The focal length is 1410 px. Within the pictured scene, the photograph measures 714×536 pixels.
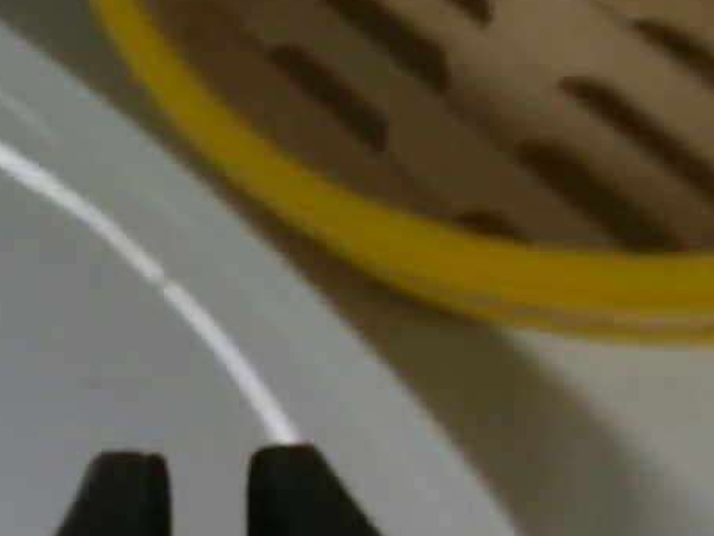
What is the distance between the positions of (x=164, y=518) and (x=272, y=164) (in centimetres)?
13.4

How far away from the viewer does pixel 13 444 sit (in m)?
0.300

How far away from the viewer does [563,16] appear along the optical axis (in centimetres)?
25.9

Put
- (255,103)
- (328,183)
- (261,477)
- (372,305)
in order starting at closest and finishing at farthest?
1. (261,477)
2. (328,183)
3. (255,103)
4. (372,305)

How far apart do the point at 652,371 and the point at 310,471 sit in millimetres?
174

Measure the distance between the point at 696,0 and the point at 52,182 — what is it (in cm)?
13.9

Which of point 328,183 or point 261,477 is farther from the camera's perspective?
point 328,183

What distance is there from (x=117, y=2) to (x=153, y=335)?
7.8 centimetres

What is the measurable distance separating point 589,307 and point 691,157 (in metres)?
0.044

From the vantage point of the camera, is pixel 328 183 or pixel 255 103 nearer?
pixel 328 183

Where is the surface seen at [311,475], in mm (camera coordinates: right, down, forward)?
(-4, 16, 111)

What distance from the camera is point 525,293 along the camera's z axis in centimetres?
22.2

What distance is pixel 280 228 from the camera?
0.289 metres

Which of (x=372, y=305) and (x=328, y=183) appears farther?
(x=372, y=305)

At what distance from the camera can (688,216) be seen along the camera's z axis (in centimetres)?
24.8

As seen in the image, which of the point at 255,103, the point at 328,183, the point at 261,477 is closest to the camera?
the point at 261,477

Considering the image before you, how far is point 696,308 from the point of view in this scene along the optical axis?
214mm

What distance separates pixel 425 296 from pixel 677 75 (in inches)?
2.39

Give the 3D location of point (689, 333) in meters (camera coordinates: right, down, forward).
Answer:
(0.059, 0.011, 0.268)

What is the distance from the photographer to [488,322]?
0.932ft

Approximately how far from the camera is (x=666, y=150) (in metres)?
0.251

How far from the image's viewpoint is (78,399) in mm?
298

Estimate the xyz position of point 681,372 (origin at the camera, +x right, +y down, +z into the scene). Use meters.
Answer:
(0.059, 0.019, 0.274)
